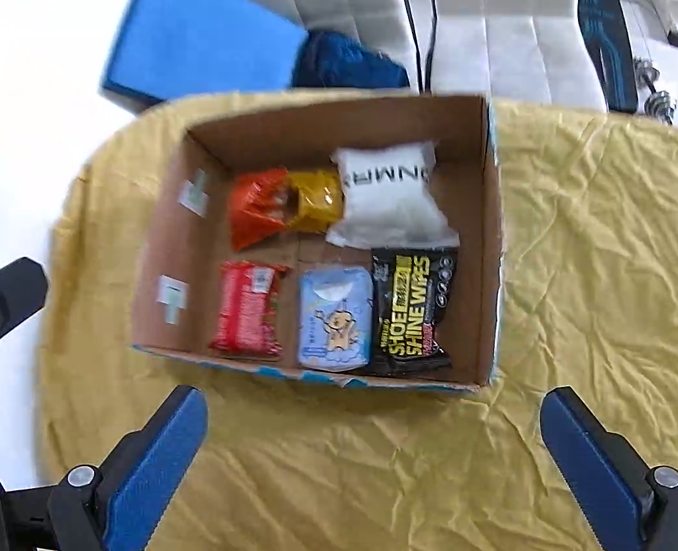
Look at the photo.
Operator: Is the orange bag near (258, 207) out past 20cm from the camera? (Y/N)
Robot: Y
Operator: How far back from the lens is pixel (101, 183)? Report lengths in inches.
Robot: Depth: 21.3in.
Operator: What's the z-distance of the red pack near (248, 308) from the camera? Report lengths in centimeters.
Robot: 40.7cm, roughly.
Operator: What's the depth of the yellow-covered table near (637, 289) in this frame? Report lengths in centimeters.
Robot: Its depth is about 32.9cm.
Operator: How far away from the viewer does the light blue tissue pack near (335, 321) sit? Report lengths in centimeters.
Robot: Around 37.8cm.
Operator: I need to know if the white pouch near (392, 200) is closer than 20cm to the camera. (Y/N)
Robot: N
